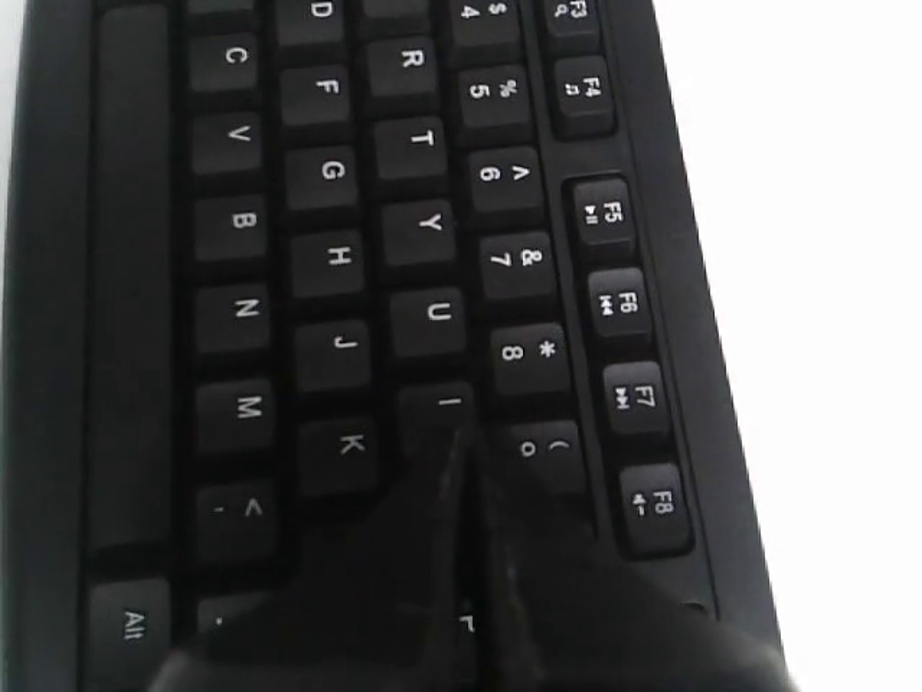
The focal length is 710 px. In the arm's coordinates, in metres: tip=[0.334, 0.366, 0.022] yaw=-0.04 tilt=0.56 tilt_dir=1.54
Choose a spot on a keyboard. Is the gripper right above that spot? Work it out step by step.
Keyboard: at (319, 234)
Spot straight below the gripper: (467, 511)
Gap right in the picture ≈ -0.031 m
Gap up in the picture ≈ 0.054 m
Picture right, in the arm's axes = (cos(yaw), sin(yaw)) = (cos(-0.04), sin(-0.04)) = (0.999, -0.040)
Picture up, in the arm's axes = (-sin(yaw), cos(yaw)) = (0.040, 0.999)
Move = gap right × picture right + gap up × picture up = -0.031 × (0.999, -0.040) + 0.054 × (0.040, 0.999) = (-0.029, 0.055) m
Goal = tip + move = (0.334, 0.366) + (-0.029, 0.055) = (0.305, 0.421) m
Length of the move = √((-0.029)² + 0.055²) = 0.062 m
Lined up (within 0.02 m)? 0.062 ≥ 0.02, so no
